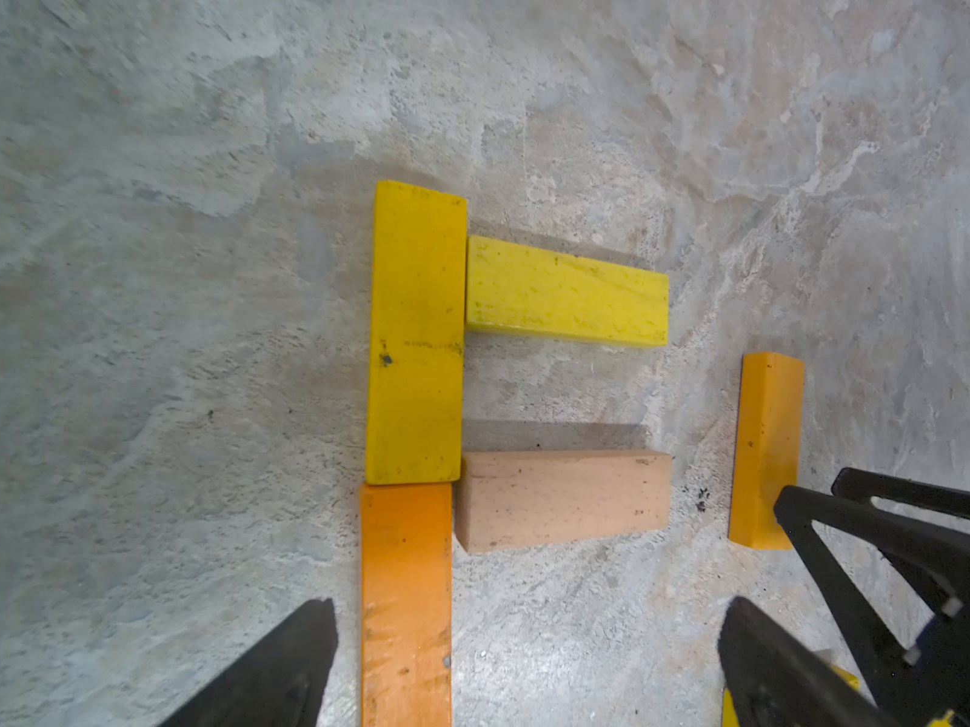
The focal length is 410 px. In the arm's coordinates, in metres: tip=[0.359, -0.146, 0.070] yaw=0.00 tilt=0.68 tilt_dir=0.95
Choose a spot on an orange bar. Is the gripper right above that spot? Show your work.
Orange bar: pixel (406, 604)
Going straight down, the gripper lands at: (471, 554)
Gap right in the picture: about -0.020 m
Gap up in the picture: about -0.012 m
Picture right, in the arm's axes = (cos(yaw), sin(yaw)) = (cos(0.00), sin(0.00)) = (1.000, 0.000)
Picture up, in the arm's axes = (-sin(yaw), cos(yaw)) = (0.000, 1.000)
Move = gap right * picture right + gap up * picture up = -0.020 * (1.000, 0.000) + (-0.012) * (0.000, 1.000) = (-0.020, -0.012) m
Goal = tip + move = (0.359, -0.146) + (-0.020, -0.012) = (0.339, -0.158) m
Length of the move = sqrt((-0.020)^2 + (-0.012)^2) = 0.023 m
Lined up (within 0.02 m)? 0.023 >= 0.02, so no
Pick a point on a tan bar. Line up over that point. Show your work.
Tan bar: pixel (564, 500)
Going straight down, the gripper lands at: (471, 554)
Gap right in the picture: about 0.034 m
Gap up in the picture: about 0.014 m
Picture right, in the arm's axes = (cos(yaw), sin(yaw)) = (cos(0.00), sin(0.00)) = (1.000, 0.000)
Picture up, in the arm's axes = (-sin(yaw), cos(yaw)) = (0.000, 1.000)
Move = gap right * picture right + gap up * picture up = 0.034 * (1.000, 0.000) + 0.014 * (0.000, 1.000) = (0.034, 0.014) m
Goal = tip + move = (0.359, -0.146) + (0.034, 0.014) = (0.393, -0.132) m
Length of the move = sqrt(0.034^2 + 0.014^2) = 0.037 m
Lined up before the move (within 0.02 m)? 0.037 >= 0.02, so no
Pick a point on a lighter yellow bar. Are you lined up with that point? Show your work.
Lighter yellow bar: pixel (567, 292)
Going straight down, the gripper lands at: (471, 554)
Gap right in the picture: about 0.035 m
Gap up in the picture: about 0.085 m
Picture right, in the arm's axes = (cos(yaw), sin(yaw)) = (cos(0.00), sin(0.00)) = (1.000, 0.000)
Picture up, in the arm's axes = (-sin(yaw), cos(yaw)) = (0.000, 1.000)
Move = gap right * picture right + gap up * picture up = 0.035 * (1.000, 0.000) + 0.085 * (0.000, 1.000) = (0.035, 0.085) m
Goal = tip + move = (0.359, -0.146) + (0.035, 0.085) = (0.394, -0.061) m
Length of the move = sqrt(0.035^2 + 0.085^2) = 0.092 m
Lined up (within 0.02 m)? 0.092 >= 0.02, so no
